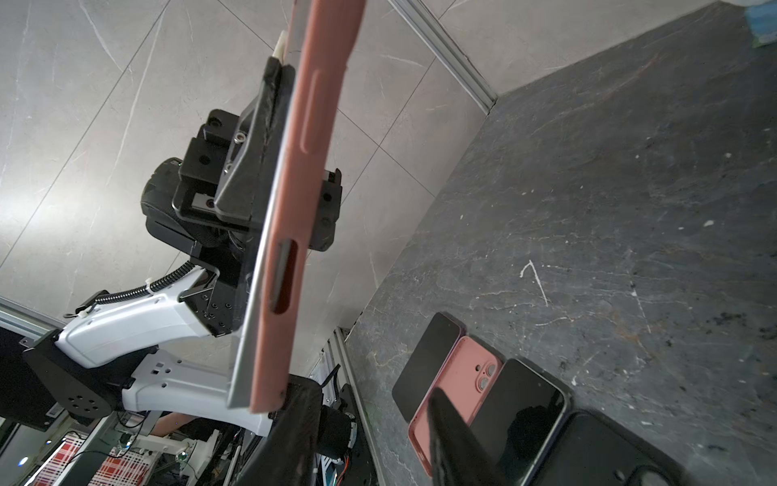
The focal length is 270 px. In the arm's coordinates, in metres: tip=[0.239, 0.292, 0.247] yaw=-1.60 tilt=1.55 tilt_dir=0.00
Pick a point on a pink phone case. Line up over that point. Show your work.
Pink phone case: at (473, 365)
Spot straight below the gripper: (368, 398)
Offset right in the image ≈ -0.067 m, after correcting for the viewing angle (in raw pixels, the point is right of the landing spot)
Offset up in the image ≈ 0.173 m
Image right, in the arm's axes = (cos(yaw), sin(yaw)) = (cos(-1.60), sin(-1.60)) = (-0.029, -1.000)
Image up, in the arm's axes = (-sin(yaw), cos(yaw)) = (1.000, -0.029)
Move = offset right × image right + offset up × image up = -0.067 × (-0.029, -1.000) + 0.173 × (1.000, -0.029) = (0.175, 0.062) m
Goal = tip + move = (0.239, 0.292) + (0.175, 0.062) = (0.414, 0.354) m
Length of the move = √(0.175² + 0.062²) = 0.186 m
Lined up already (within 0.02 m)? 0.186 ≥ 0.02, so no
